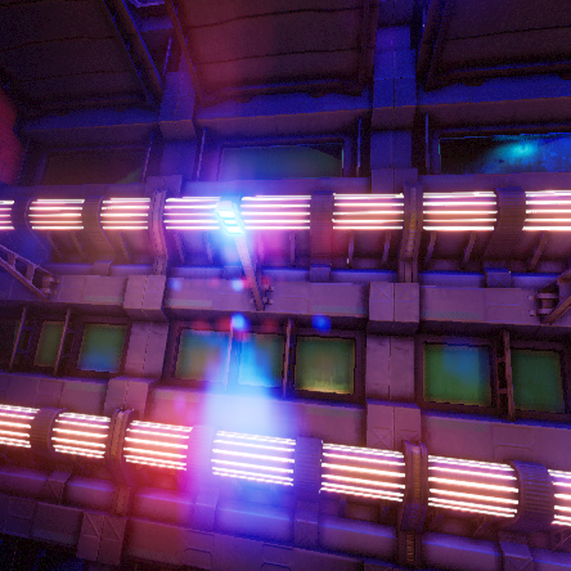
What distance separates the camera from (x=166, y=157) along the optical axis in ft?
33.4

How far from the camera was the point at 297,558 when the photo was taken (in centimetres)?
674

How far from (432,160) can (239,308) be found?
5315mm

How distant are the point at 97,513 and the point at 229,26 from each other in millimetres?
9925

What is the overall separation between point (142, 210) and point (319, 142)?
4.51 metres

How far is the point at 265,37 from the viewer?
8.80 m

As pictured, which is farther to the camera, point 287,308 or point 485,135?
point 485,135

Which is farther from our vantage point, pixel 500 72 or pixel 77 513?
pixel 500 72

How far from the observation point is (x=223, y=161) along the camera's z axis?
10305mm

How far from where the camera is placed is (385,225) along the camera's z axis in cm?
812

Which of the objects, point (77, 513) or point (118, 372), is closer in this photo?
point (77, 513)

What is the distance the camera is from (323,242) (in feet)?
27.8

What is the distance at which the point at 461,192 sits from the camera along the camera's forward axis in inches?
338

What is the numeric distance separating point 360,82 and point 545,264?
205 inches

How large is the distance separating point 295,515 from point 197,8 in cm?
980

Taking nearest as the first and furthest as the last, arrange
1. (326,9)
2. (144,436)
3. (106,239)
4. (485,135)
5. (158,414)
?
(144,436) → (158,414) → (326,9) → (106,239) → (485,135)

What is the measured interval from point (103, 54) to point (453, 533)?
11.9m

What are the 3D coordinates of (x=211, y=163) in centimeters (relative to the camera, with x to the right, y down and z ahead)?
(-187, -298, 1010)

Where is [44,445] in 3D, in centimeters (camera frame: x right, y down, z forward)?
(-454, 301, 714)

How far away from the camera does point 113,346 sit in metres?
9.00

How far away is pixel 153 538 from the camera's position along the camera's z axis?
23.0 feet

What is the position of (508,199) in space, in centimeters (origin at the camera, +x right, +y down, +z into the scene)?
(382, -147, 775)

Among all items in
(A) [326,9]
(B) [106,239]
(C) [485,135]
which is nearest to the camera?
(A) [326,9]
